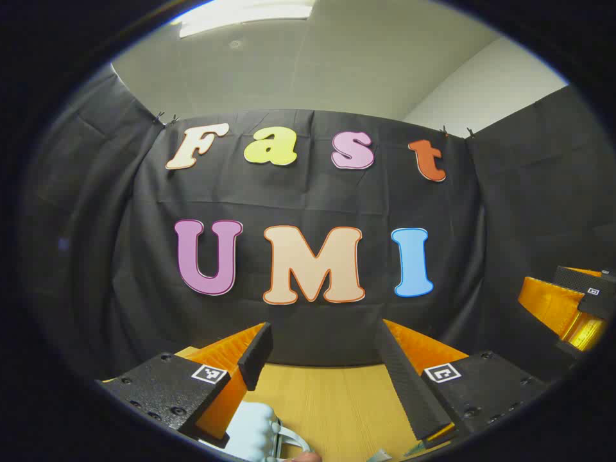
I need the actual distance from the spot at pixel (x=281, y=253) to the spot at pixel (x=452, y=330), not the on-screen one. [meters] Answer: around 0.771 meters
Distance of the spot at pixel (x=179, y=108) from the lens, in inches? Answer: around 72.7 inches
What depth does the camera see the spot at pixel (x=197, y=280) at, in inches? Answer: around 25.6 inches
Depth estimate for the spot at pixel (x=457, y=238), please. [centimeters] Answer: around 66.5 centimeters
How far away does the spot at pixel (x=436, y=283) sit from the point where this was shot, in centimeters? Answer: around 63.8 centimeters
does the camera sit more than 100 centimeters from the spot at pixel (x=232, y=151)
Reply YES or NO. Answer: NO
